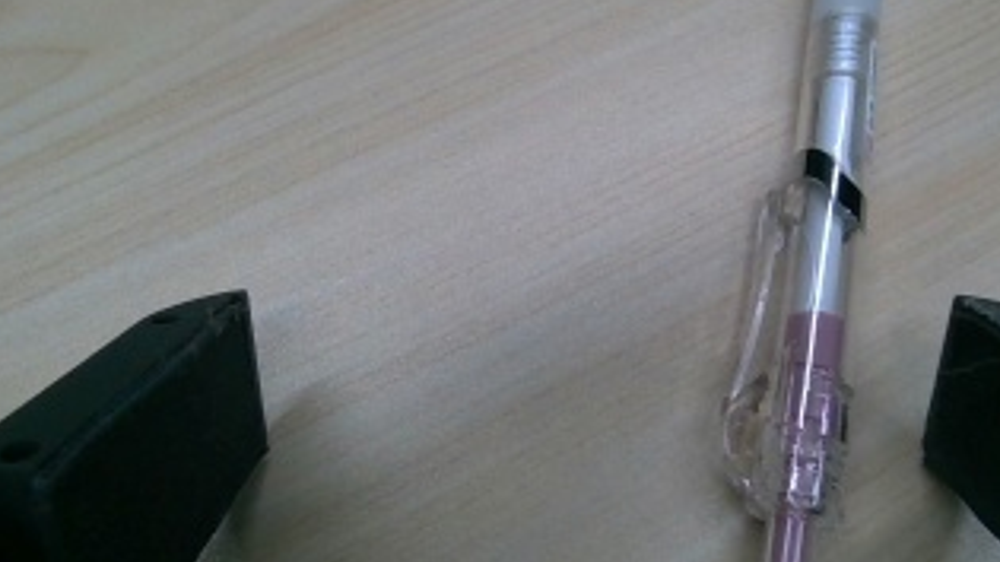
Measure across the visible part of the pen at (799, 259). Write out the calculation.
True span ≈ 1.5 cm
Edges: (751, 256), (849, 264)
Span in pixels = √((849 - 751)² + (264 - 256)²) = 98 px
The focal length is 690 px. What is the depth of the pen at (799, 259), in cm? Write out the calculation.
Distance = focal length · true span / span in pixels = 690 · 1.5 / 98 = 10.6 cm
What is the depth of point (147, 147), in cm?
12.2
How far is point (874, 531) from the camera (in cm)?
9.6
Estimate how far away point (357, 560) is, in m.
0.095
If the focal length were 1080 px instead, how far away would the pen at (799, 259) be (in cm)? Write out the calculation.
Distance = focal length · true span / span in pixels = 1080 · 1.5 / 98 = 16.5 cm
